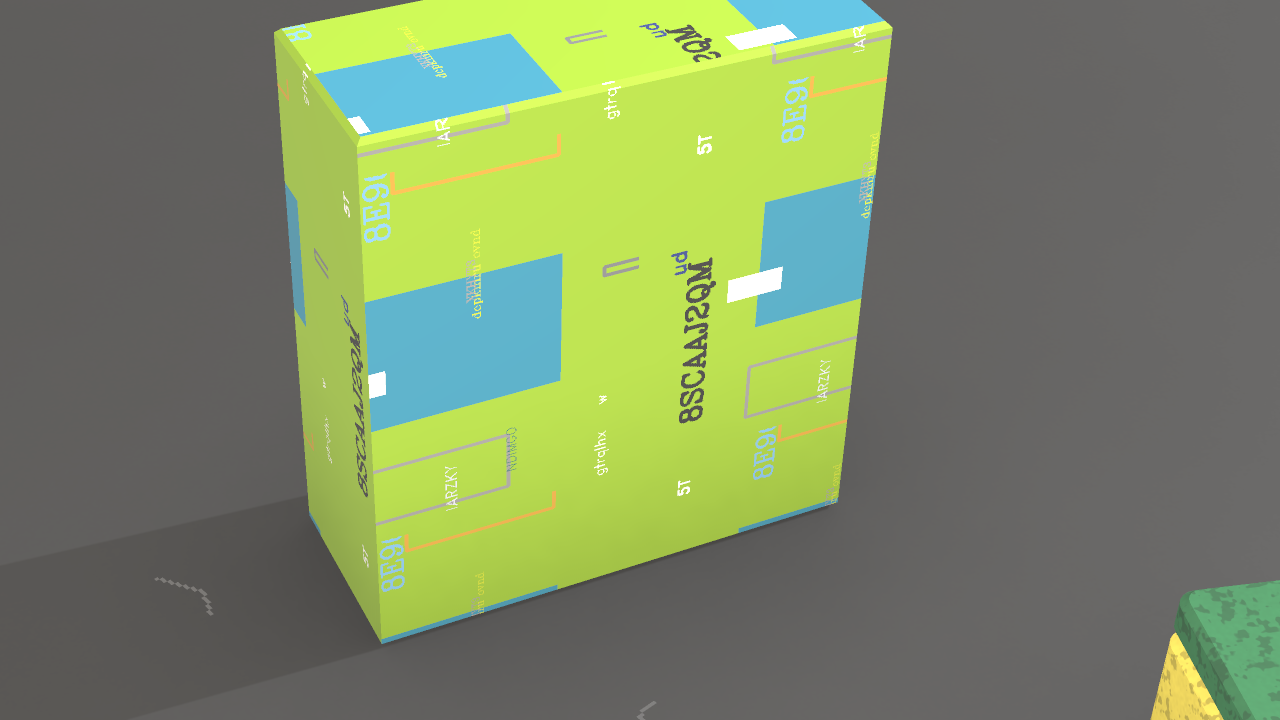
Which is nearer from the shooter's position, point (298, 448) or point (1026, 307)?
point (298, 448)

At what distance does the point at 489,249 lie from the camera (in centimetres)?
29.0

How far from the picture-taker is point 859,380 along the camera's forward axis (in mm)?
377

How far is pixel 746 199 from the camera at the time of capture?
1.001 ft

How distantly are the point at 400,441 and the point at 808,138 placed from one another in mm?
69

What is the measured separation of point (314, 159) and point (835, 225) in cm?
7.5

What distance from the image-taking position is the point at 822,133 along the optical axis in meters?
0.305

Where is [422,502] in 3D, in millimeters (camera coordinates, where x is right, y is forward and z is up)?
(-30, 310, -20)

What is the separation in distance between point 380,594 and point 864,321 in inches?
4.45

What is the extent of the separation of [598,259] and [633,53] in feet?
0.093

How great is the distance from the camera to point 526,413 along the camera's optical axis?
309 mm

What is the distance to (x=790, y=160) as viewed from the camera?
0.305 m

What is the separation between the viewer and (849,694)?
319mm

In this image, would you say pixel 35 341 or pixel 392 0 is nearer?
pixel 35 341

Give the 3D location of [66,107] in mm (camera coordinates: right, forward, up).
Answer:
(-112, 437, 49)

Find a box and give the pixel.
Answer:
(571, 281)

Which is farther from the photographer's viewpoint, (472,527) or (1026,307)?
(1026,307)

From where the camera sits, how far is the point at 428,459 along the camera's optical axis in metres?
0.306
